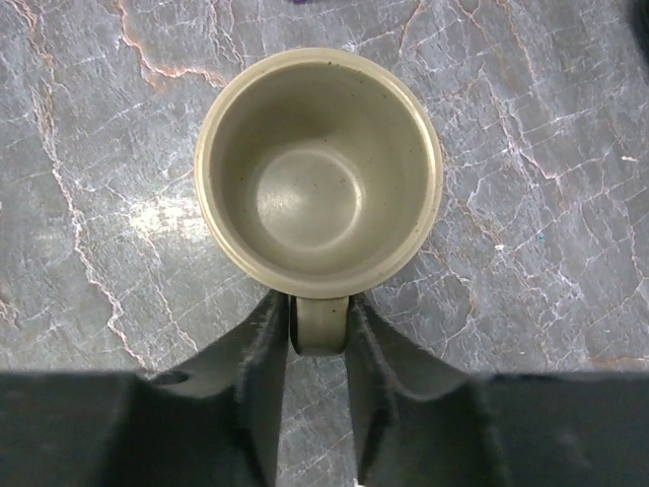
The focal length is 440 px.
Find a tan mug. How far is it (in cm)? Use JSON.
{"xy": [317, 154], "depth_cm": 14.3}
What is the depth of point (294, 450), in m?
0.160
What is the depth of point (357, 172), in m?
0.142
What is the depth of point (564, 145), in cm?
18.4
